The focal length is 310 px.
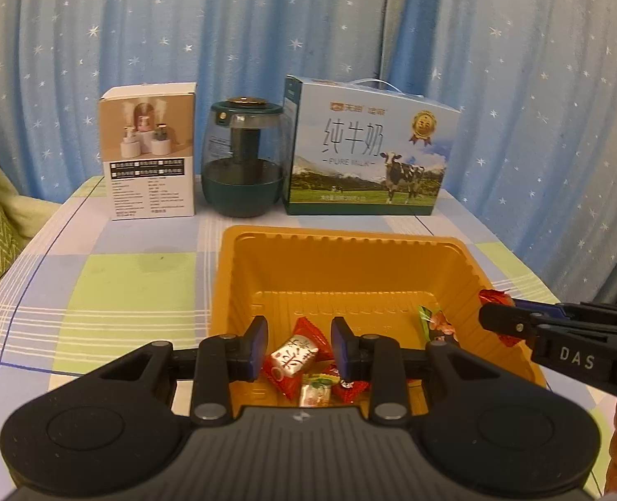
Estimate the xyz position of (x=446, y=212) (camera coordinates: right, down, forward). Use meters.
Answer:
(0.276, -0.074, 0.569)

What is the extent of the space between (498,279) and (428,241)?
18.2 cm

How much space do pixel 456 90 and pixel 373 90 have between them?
12.86 inches

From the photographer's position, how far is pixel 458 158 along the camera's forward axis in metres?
0.673

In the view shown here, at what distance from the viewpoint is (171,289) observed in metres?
0.310

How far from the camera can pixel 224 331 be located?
20.1 centimetres

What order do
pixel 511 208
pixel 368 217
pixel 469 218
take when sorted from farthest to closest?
1. pixel 511 208
2. pixel 469 218
3. pixel 368 217

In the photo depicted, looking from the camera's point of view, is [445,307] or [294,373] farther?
[445,307]

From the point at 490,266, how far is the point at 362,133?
11.36 inches

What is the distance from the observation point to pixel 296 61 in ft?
2.039

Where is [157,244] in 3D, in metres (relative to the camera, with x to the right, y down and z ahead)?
(-0.195, -0.007, 0.364)

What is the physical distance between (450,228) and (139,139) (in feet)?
1.702

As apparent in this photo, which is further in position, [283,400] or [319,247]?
[319,247]

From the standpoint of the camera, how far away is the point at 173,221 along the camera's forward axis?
41.3 cm

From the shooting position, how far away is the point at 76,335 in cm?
23.3

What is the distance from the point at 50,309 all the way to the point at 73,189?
2.684ft

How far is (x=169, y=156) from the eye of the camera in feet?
1.222

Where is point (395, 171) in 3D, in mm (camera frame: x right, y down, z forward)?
(139, -126, 471)

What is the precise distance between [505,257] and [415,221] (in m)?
0.177

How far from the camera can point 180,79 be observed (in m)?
0.600

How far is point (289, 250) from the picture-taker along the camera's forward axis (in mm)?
306

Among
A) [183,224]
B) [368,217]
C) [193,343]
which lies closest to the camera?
[193,343]
